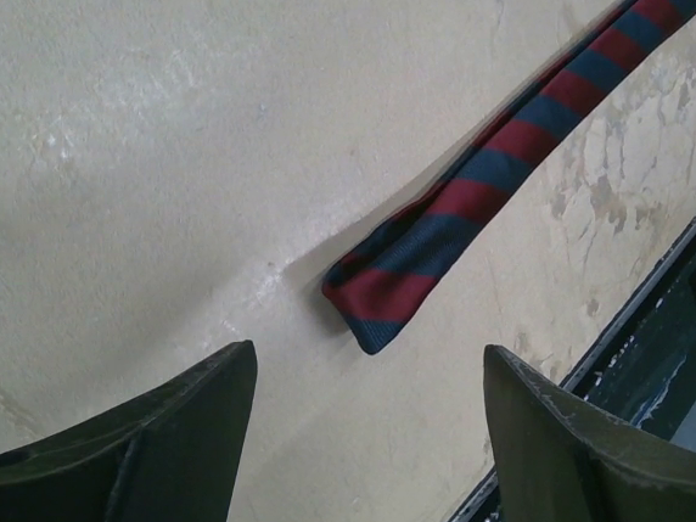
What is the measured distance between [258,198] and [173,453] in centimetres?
13.5

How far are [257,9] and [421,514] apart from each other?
0.844ft

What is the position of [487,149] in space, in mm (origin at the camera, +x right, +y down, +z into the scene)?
(70, -56, 258)

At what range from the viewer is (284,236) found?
22.3 cm

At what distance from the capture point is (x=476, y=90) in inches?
10.61

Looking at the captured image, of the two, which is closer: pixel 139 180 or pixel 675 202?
pixel 139 180

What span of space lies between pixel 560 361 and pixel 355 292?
0.19m

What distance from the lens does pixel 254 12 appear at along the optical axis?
0.677 ft

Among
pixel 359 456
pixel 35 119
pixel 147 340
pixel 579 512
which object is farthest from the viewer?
pixel 359 456

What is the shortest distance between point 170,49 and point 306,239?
0.09 m

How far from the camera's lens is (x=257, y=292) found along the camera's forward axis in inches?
8.63

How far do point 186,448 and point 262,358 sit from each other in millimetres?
125

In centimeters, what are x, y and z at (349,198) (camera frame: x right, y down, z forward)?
(0.1, -2.8, 23.7)

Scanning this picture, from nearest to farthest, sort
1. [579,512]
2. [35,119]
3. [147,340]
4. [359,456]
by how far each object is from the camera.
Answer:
[579,512] < [35,119] < [147,340] < [359,456]

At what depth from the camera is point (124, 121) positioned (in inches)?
7.40

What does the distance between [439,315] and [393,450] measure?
73 mm

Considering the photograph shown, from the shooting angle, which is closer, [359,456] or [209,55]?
[209,55]

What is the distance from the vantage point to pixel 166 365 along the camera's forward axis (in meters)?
0.20

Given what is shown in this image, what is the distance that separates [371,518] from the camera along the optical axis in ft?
0.86

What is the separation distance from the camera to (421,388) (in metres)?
0.27

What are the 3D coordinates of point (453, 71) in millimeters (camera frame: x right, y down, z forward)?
(53, -95, 260)

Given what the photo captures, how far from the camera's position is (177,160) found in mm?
198
